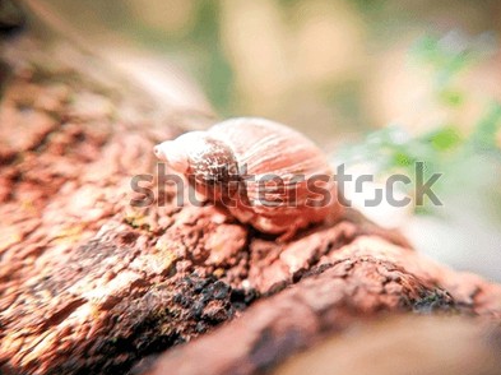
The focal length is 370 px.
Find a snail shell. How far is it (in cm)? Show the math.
Position in the image: (258, 174)
Opposite edges: (156, 146), (339, 204)
Span in the image = sqrt((339 - 156)^2 + (204 - 146)^2) = 192 px
Physical span ≈ 1.9 cm
Distance = focal length * physical span / span in the image = 370 * 1.9 / 192 = 3.7 cm
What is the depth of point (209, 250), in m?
0.035
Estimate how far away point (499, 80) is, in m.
0.046
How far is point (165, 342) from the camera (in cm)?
3.0
